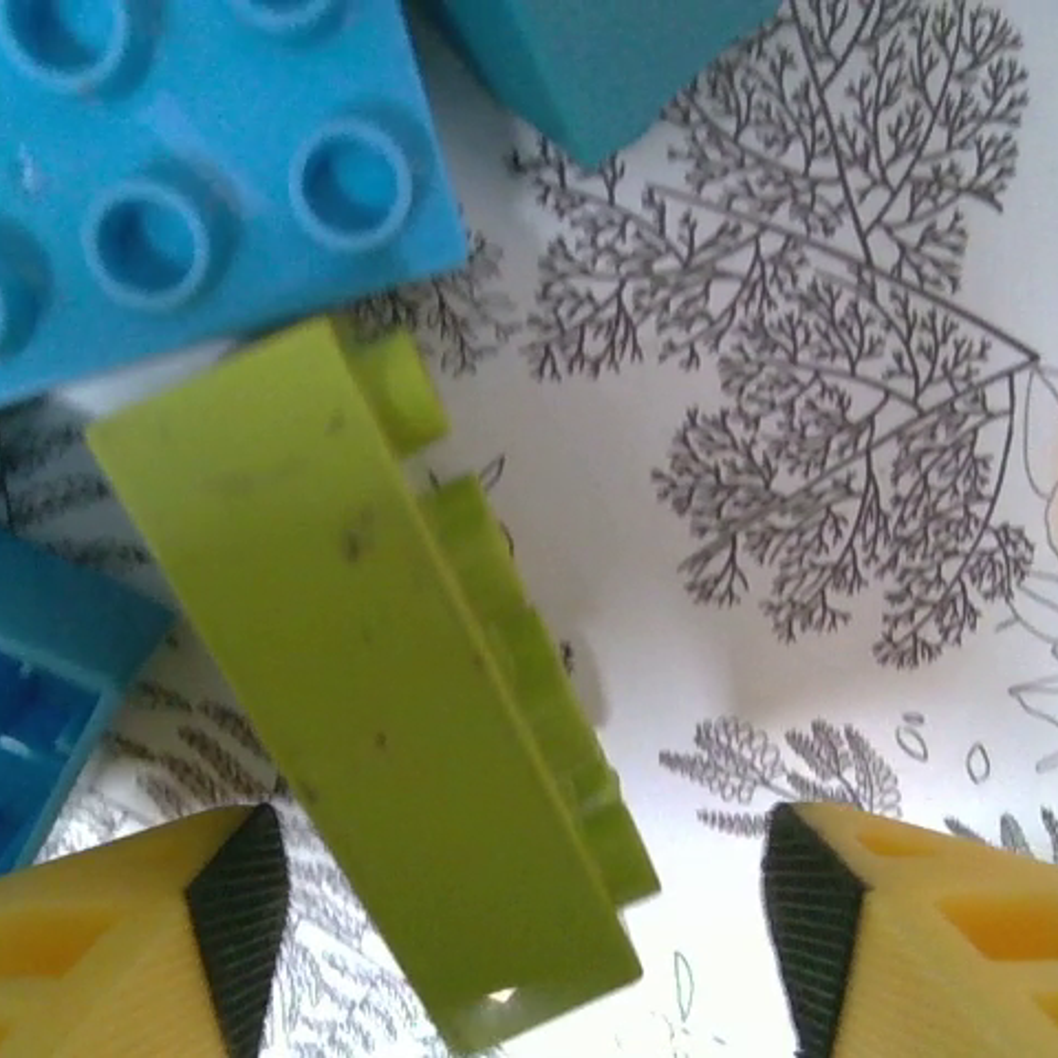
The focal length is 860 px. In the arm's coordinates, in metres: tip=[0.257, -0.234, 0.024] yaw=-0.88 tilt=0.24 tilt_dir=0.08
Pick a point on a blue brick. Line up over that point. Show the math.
Blue brick: at (51, 192)
Going straight down, the gripper lands at: (524, 844)
Gap right in the picture ≈ -0.038 m
Gap up in the picture ≈ 0.066 m
Picture right, in the arm's axes = (cos(yaw), sin(yaw)) = (cos(-0.88), sin(-0.88)) = (0.637, -0.771)
Picture up, in the arm's axes = (-sin(yaw), cos(yaw)) = (0.771, 0.637)
Move = gap right × picture right + gap up × picture up = -0.038 × (0.637, -0.771) + 0.066 × (0.771, 0.637) = (0.027, 0.071) m
Target = tip + move = (0.257, -0.234) + (0.027, 0.071) = (0.284, -0.163) m
Length of the move = √(0.027² + 0.071²) = 0.076 m
Already lined up (within 0.02 m)? 0.076 ≥ 0.02, so no
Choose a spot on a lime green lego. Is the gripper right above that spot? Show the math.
Lime green lego: at (375, 633)
Going straight down, the gripper lands at: (524, 844)
Gap right in the picture ≈ -0.014 m
Gap up in the picture ≈ 0.032 m
Picture right, in the arm's axes = (cos(yaw), sin(yaw)) = (cos(-0.88), sin(-0.88)) = (0.637, -0.771)
Picture up, in the arm's axes = (-sin(yaw), cos(yaw)) = (0.771, 0.637)
Move = gap right × picture right + gap up × picture up = -0.014 × (0.637, -0.771) + 0.032 × (0.771, 0.637) = (0.016, 0.031) m
Target = tip + move = (0.257, -0.234) + (0.016, 0.031) = (0.273, -0.203) m
Length of the move = √(0.016² + 0.031²) = 0.035 m
Lined up (within 0.02 m)? 0.035 ≥ 0.02, so no
